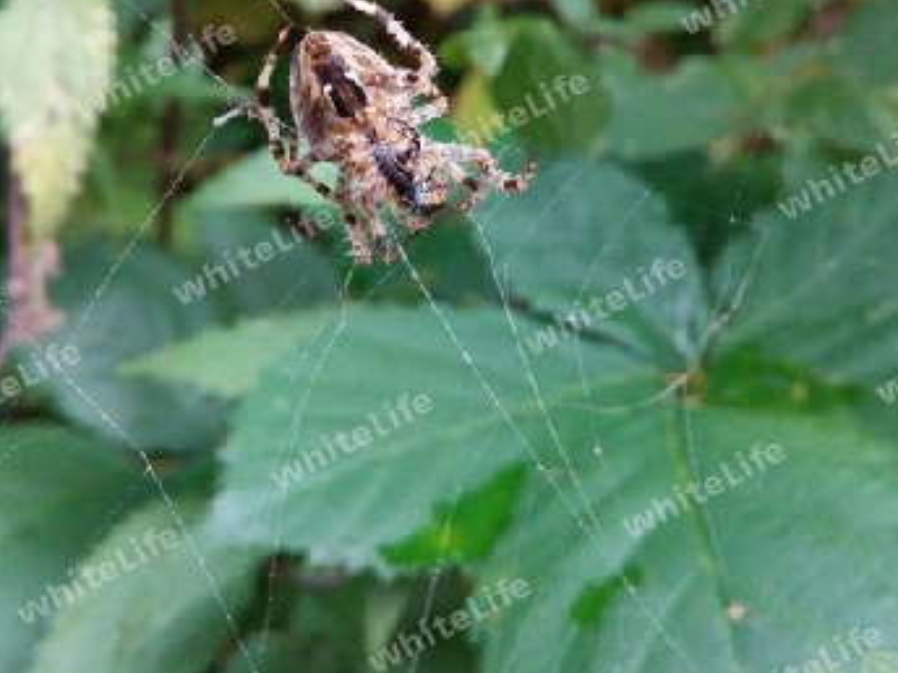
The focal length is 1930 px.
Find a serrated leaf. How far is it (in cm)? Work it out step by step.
Position in the image: (395, 426)
Opposite edges: (217, 499), (646, 343)
Span in pixels = sqrt((646 - 217)^2 + (499 - 343)^2) = 456 px
Actual span: about 6.0 cm
Depth = focal length * actual span / span in pixels = 1930 * 6.0 / 456 = 25.4 cm
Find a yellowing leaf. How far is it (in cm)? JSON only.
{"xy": [50, 79], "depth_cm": 27.6}
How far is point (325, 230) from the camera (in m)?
0.32
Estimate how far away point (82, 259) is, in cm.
30.9
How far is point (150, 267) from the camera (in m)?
0.31
